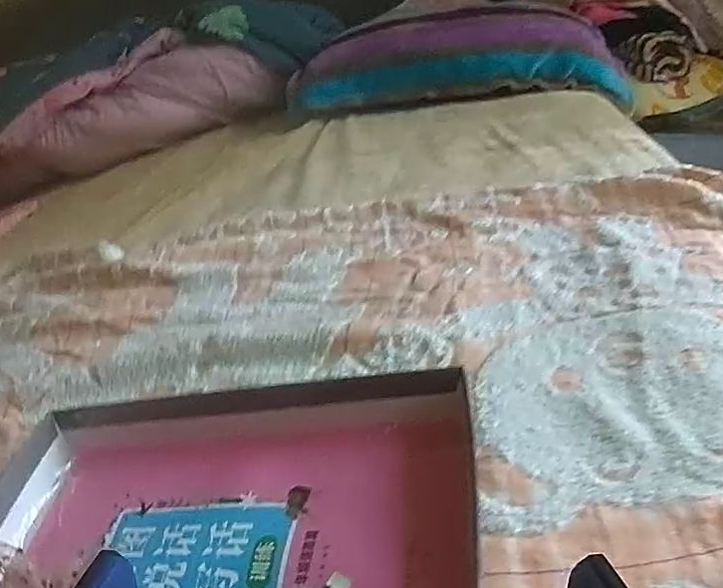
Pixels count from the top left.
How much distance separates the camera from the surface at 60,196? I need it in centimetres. 120.2 centimetres
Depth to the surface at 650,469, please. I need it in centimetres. 29.9 centimetres
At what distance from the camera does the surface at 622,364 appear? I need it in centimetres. 38.3 centimetres
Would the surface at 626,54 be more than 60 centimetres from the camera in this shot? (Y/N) Y
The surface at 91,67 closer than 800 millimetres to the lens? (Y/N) N
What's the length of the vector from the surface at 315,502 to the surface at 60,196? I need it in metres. 1.125 metres
